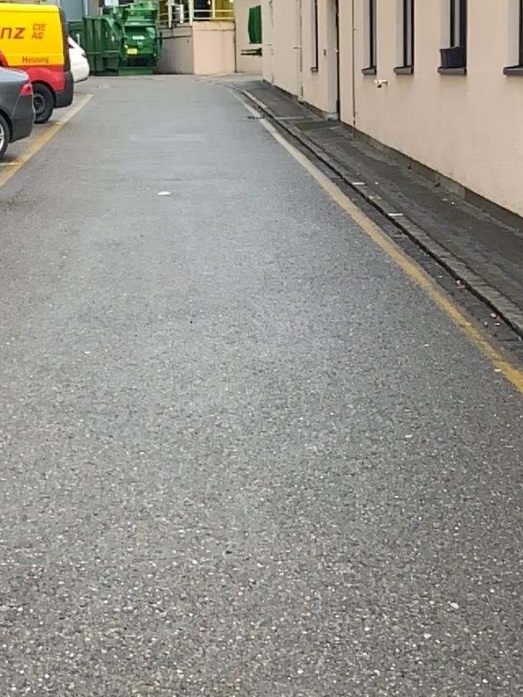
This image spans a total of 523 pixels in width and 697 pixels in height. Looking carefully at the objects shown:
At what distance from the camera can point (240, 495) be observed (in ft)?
14.7

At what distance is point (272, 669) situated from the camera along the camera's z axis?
3.37 m

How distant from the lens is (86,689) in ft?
10.7

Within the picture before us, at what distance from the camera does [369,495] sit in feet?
14.7

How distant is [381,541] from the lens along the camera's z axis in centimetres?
414
